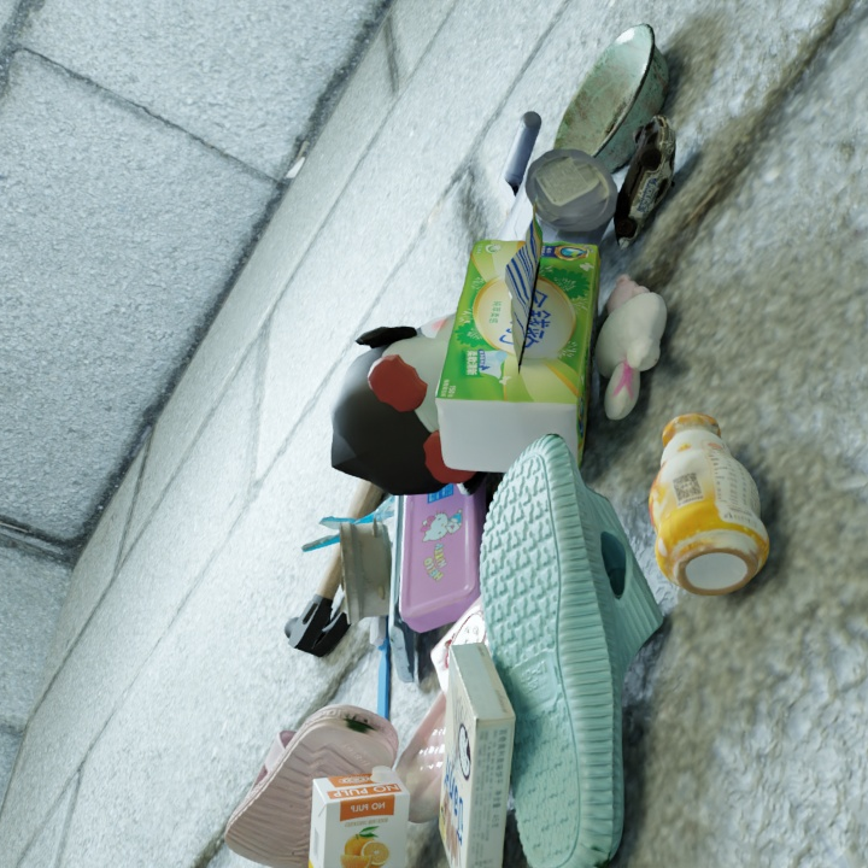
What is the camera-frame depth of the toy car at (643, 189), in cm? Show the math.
Edges: (667, 119), (623, 247)
Physical size across the line of sight ≈ 11.2 cm
Size in the image = √((667 - 623)² + (247 - 119)²) = 135 px
Focal length ≈ 1110 px
Distance = focal length × physical size / size in the image = 1110 × 11.2 / 135 = 92.1 cm
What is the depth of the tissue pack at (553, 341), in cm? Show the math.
Edges: (519, 243), (495, 472)
Physical size across the line of sight ≈ 17.2 cm
Size in the image = √((519 - 495)² + (472 - 243)²) = 230 px
Distance = focal length × physical size / size in the image = 1110 × 17.2 / 230 = 83.0 cm
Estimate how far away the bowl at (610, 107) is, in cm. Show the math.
Edges: (648, 24), (572, 149)
Physical size across the line of sight ≈ 13.6 cm
Size in the image = √((648 - 572)² + (149 - 24)²) = 146 px
Distance = focal length × physical size / size in the image = 1110 × 13.6 / 146 = 103.4 cm
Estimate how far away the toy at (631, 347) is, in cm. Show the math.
Edges: (644, 286), (610, 419)
Physical size across the line of sight ≈ 10.1 cm
Size in the image = √((644 - 610)² + (419 - 286)²) = 137 px
Distance = focal length × physical size / size in the image = 1110 × 10.1 / 137 = 81.8 cm
